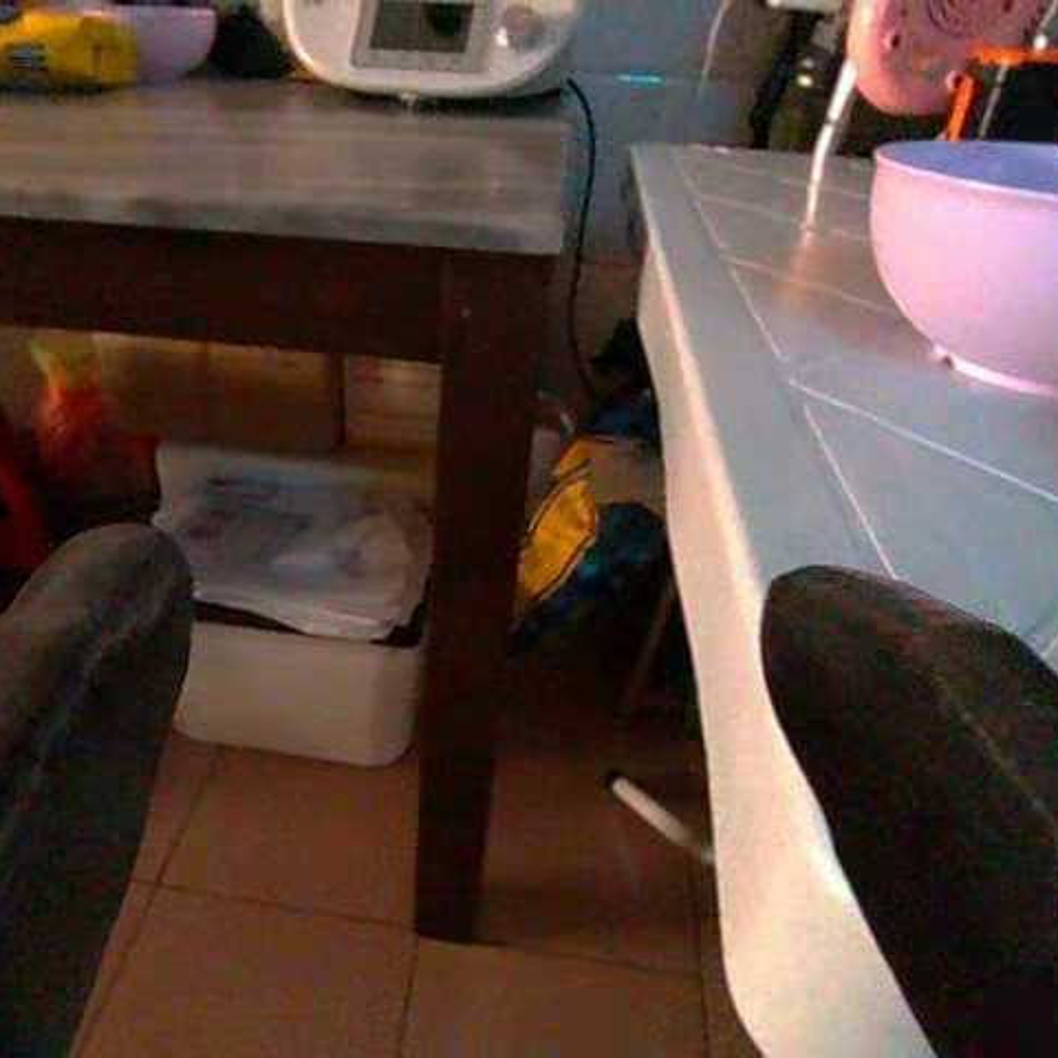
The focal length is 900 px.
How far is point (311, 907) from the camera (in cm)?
91.1
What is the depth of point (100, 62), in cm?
82.5
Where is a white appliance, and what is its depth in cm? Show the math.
Location: (415, 49)
Endpoints: (292, 49), (567, 49)
Span in pixels = 567 − 292 = 275 px
Real span ≈ 24.6 cm
Depth = focal length × real span / span in pixels = 900 × 24.6 / 275 = 80.5 cm
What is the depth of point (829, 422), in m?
0.28
